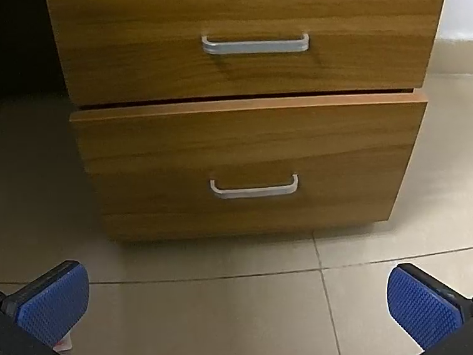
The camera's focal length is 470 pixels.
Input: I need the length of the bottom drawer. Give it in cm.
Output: 39.3 centimetres
